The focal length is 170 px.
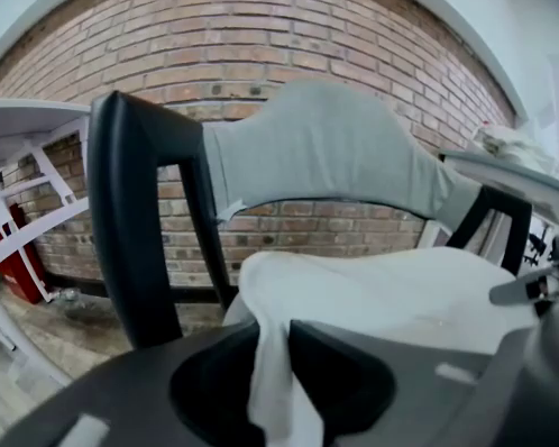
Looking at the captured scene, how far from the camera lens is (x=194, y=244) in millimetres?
564

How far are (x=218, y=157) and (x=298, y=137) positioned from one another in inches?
7.12

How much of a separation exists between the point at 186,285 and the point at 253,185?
60.0 centimetres

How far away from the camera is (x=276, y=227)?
1.941ft

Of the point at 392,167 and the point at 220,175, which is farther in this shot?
the point at 392,167

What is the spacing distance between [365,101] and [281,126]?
221 millimetres

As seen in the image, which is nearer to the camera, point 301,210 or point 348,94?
point 348,94

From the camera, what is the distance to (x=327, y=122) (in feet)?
1.028

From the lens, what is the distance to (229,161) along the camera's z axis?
0.189 metres

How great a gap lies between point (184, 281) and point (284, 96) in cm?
70.2

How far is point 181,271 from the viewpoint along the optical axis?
1.948 ft

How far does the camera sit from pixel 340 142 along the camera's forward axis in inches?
12.93

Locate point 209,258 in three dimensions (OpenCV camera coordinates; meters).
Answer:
(-0.087, 0.043, 0.196)

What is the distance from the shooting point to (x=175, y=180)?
0.475 metres

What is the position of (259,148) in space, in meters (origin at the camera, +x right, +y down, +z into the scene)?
(-0.029, -0.112, 0.244)

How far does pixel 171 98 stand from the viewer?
15.17 inches
